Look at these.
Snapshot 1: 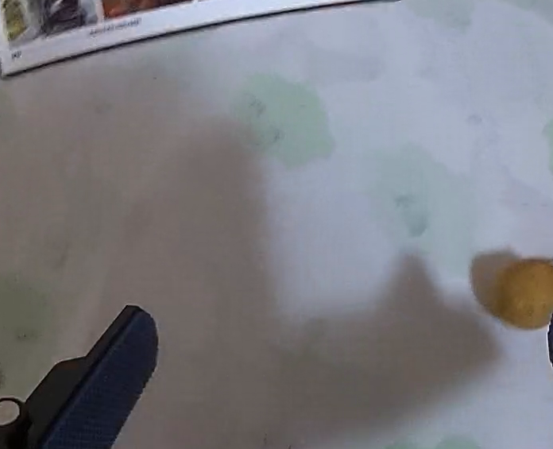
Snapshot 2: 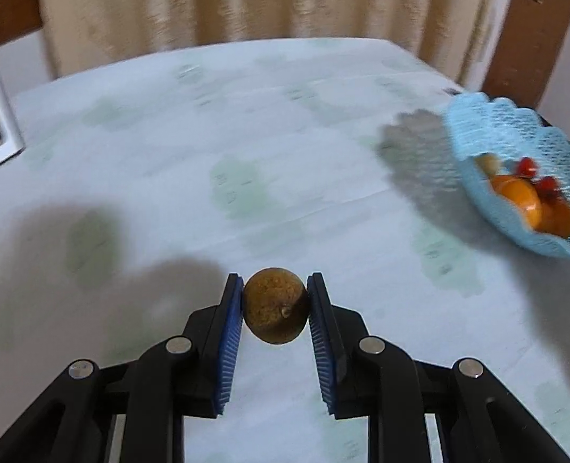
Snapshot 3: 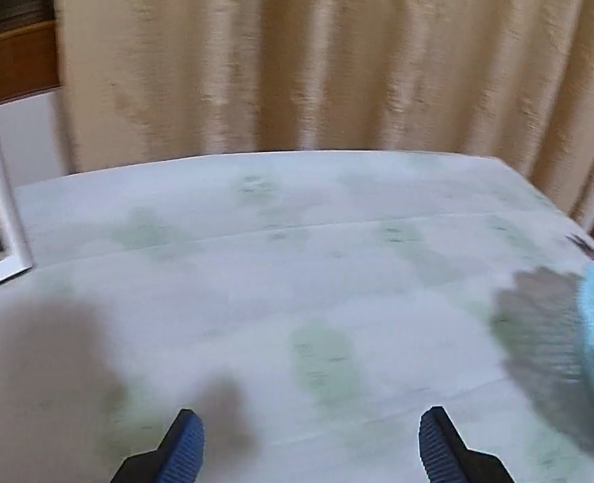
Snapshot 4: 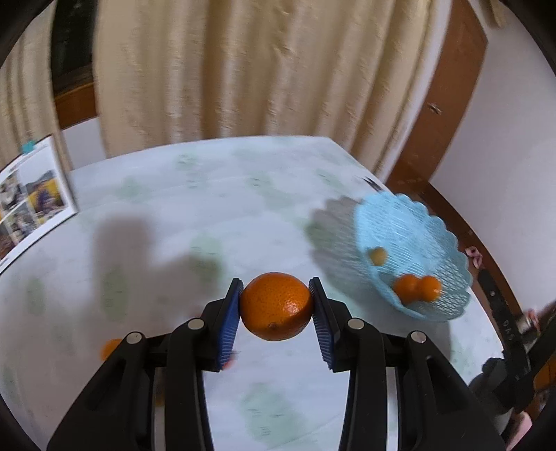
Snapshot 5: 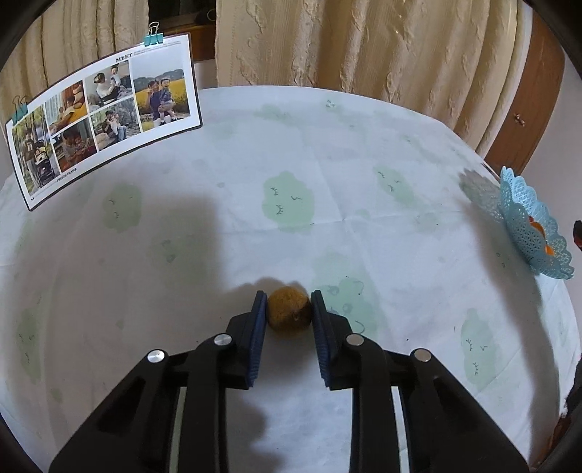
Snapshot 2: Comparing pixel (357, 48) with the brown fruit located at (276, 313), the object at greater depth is pixel (357, 48).
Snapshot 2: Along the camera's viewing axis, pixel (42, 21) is 41.8 cm out.
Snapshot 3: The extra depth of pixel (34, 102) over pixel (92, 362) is 32.1 cm.
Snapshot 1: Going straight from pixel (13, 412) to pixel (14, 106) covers 25.2 cm.
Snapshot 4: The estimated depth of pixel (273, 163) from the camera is 39.3 cm.
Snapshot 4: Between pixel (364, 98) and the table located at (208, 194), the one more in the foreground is the table located at (208, 194).
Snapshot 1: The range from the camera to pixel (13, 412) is 7.3 cm.
